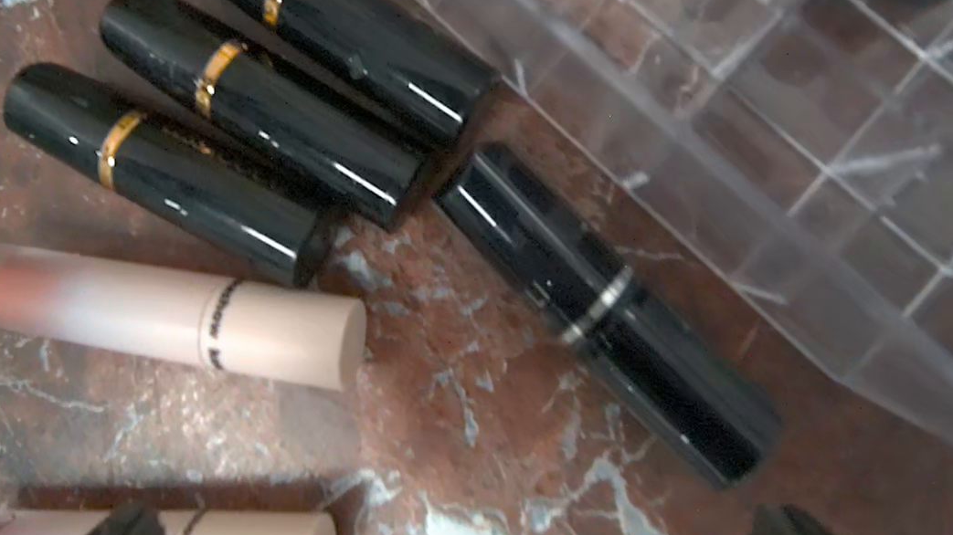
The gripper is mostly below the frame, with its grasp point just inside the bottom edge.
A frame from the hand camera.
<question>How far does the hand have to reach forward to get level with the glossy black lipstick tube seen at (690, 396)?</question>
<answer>24mm.</answer>
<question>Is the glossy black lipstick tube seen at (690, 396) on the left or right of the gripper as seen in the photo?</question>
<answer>Right.</answer>
